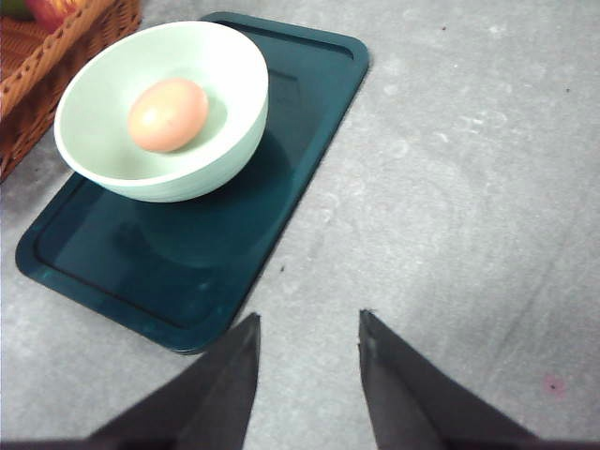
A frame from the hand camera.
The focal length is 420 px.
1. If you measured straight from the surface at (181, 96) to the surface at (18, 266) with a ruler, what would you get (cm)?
roughly 15.7 cm
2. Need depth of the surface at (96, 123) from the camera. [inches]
The camera is 11.0 in from the surface at (96, 123).
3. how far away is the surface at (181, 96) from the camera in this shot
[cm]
Estimated at 28.3 cm.
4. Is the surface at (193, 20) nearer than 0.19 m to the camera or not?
no
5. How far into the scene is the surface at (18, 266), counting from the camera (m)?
0.282 m.
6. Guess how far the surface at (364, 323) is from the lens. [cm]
11.6 cm from the camera.
